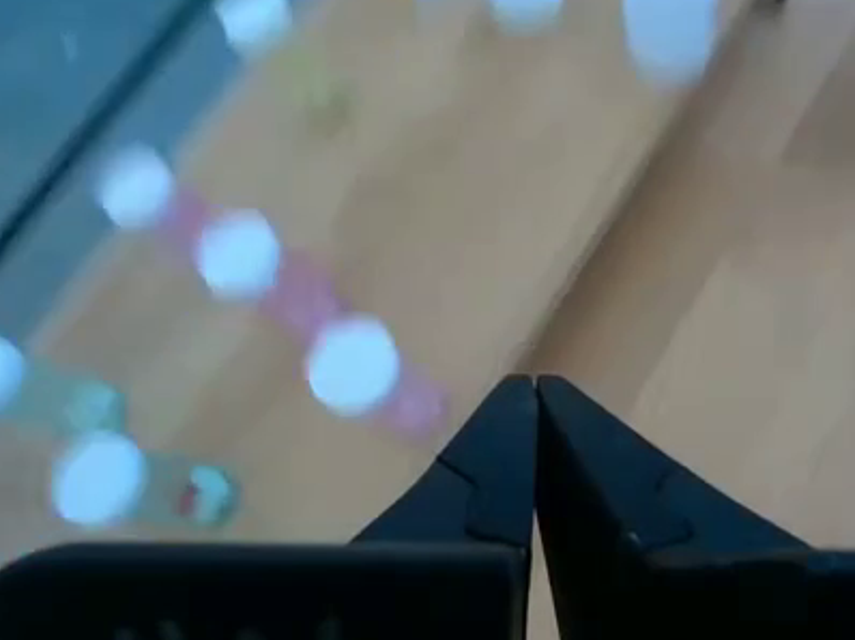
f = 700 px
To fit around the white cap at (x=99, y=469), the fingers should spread 3 centimeters.
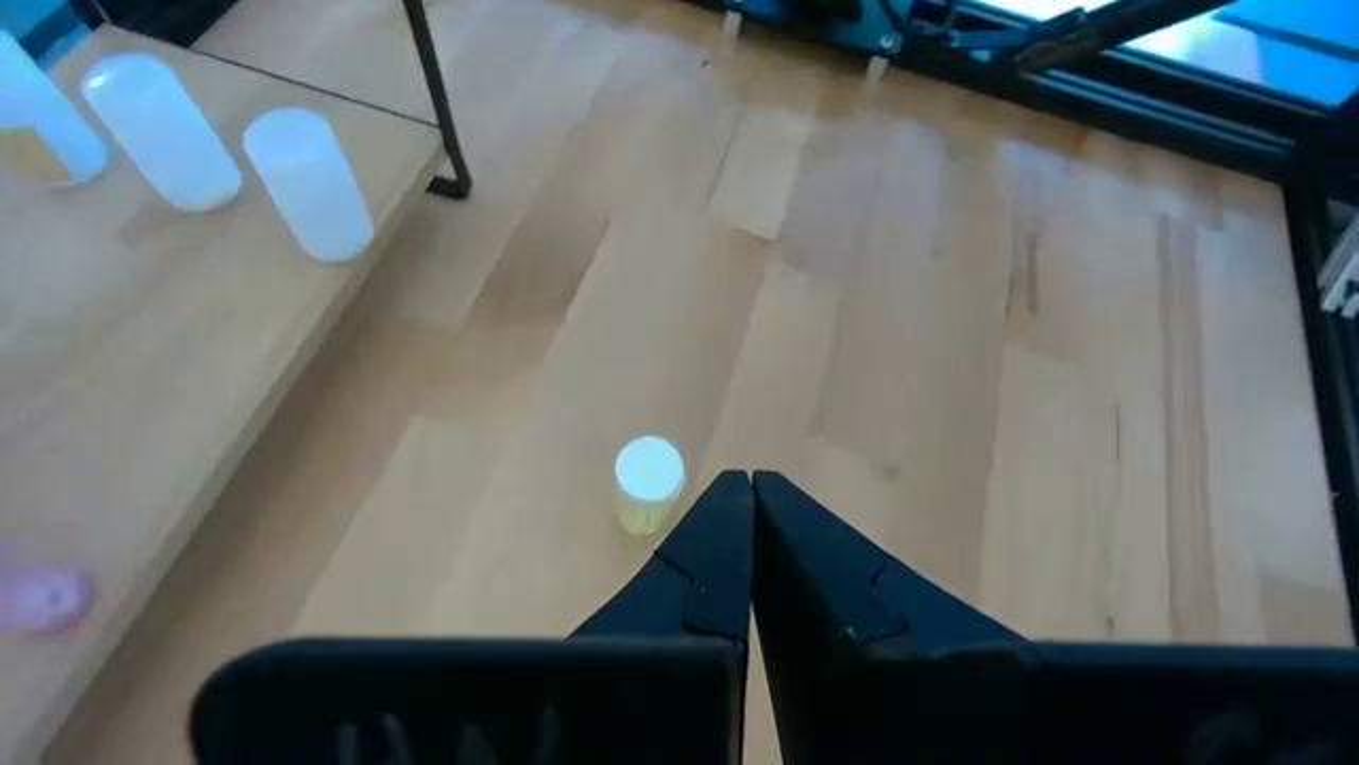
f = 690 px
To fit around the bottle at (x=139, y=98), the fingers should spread 3 centimeters.
